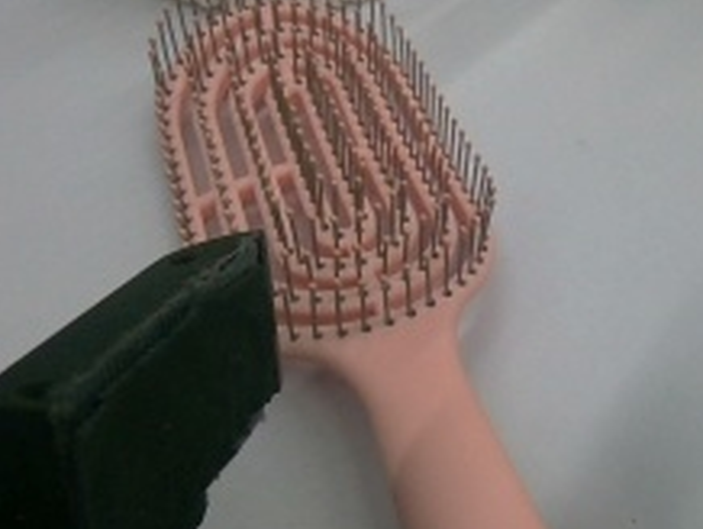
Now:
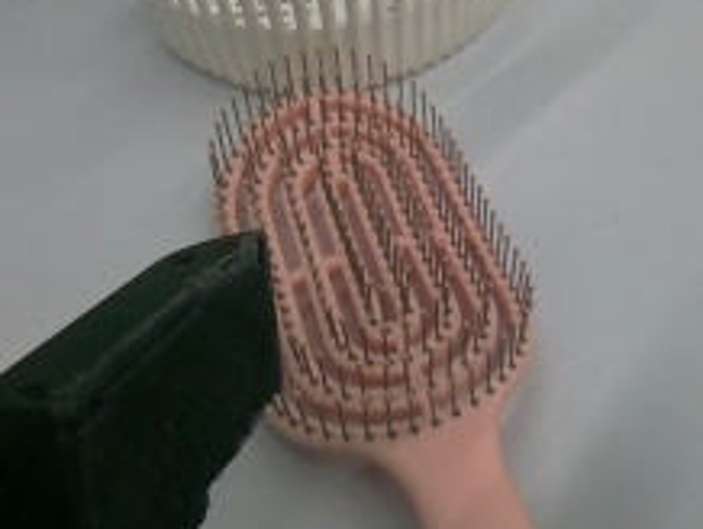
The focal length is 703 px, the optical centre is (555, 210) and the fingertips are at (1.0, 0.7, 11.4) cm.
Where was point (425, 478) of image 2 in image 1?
[377, 377]
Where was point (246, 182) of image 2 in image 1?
[192, 92]
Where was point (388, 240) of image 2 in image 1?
[343, 151]
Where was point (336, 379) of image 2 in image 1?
[285, 281]
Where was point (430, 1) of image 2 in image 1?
out of view
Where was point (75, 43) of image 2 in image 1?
out of view
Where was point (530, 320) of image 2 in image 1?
[490, 231]
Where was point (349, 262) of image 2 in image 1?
[301, 171]
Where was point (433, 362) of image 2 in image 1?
[388, 266]
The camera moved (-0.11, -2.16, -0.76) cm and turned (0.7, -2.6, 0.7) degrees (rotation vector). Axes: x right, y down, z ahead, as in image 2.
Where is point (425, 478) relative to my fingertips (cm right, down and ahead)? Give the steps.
Same point in image 1: (377, 377)
Lens distortion: small
Without the rotation = (377, 377) rotated by (-0.7, 2.6, -0.7) degrees = (412, 386)
Shift in y = 386 - 478 = -92 px
Pixels from centre = 386 - 210 = 176 px
Depth = (focal length · move down - pixels from centre · move ahead) / shift = (703 · (-2.16) - 176 · (-0.76)) / (-92) = (-1518.48 - (-133.76)) / (-92) = -1384.72 / (-92) = 15.1 cm
Right of the camera = (x - centre x) · depth / focal length = (425 - 555) · 15.1 / 703 = -2.8 cm
Down from the camera = (y - centre y) · depth / focal length = (478 - 210) · 15.1 / 703 = 5.8 cm
Offset = (right, down, depth) - fingertips = (-2.8, 5.8, 15.1) - (1.0, 0.7, 11.4) = (-3.8, 5.1, 3.7) cm
Would closing now pinch that exact spot? no
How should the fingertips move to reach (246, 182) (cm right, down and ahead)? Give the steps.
Same point in image 1: (192, 92)
Lens distortion: small
Without the rotation = (192, 92) rotated by (-0.7, 2.6, -0.7) degrees = (231, 107)
Shift in y = 107 - 182 = -75 px
Pixels from centre = 107 - 210 = -103 px
Depth = (focal length · move down - pixels from centre · move ahead) / shift = (703 · (-2.16) - (-103) · (-0.76)) / (-75) = (-1518.48 - 78.28) / (-75) = -1596.76 / (-75) = 21.3 cm
Right of the camera = (x - centre x) · depth / focal length = (246 - 555) · 21.3 / 703 = -9.4 cm
Down from the camera = (y - centre y) · depth / focal length = (182 - 210) · 21.3 / 703 = -0.8 cm
Offset = (right, down, depth) - fingertips = (-9.4, -0.8, 21.3) - (1.0, 0.7, 11.4) = (-10.4, -1.5, 9.9) cm
Would closing now pinch that exact spot? no
